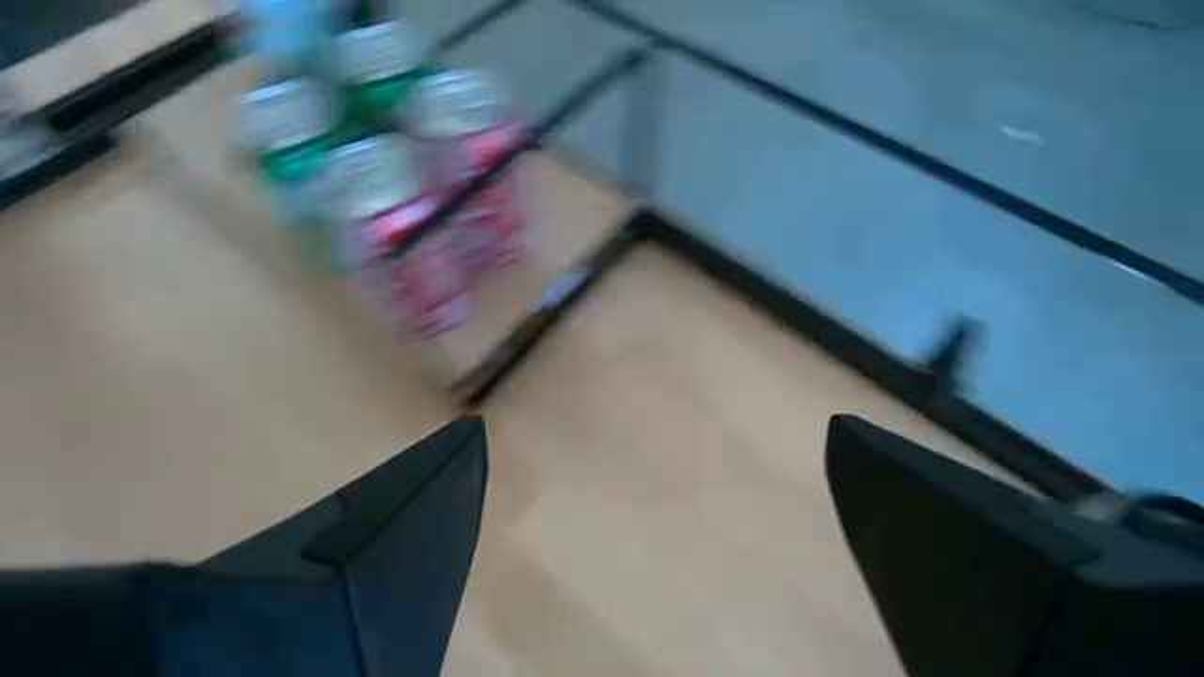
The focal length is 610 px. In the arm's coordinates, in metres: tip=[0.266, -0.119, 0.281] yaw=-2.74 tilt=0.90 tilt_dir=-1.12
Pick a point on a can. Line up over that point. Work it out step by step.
Can: pixel (416, 281)
Spot straight below the gripper: (647, 624)
Error right in the image ≈ -0.128 m
Error up in the image ≈ 0.169 m
Image right, in the arm's axes = (cos(yaw), sin(yaw)) = (cos(-2.74), sin(-2.74)) = (-0.920, -0.391)
Image up, in the arm's axes = (-sin(yaw), cos(yaw)) = (0.391, -0.920)
Move = error right × image right + error up × image up = -0.128 × (-0.920, -0.391) + 0.169 × (0.391, -0.920) = (0.184, -0.105) m
Goal = tip + move = (0.266, -0.119) + (0.184, -0.105) = (0.450, -0.224) m
Length of the move = √(0.184² + (-0.105)²) = 0.212 m
Lined up before moving (within 0.02 m)? 0.212 ≥ 0.02, so no
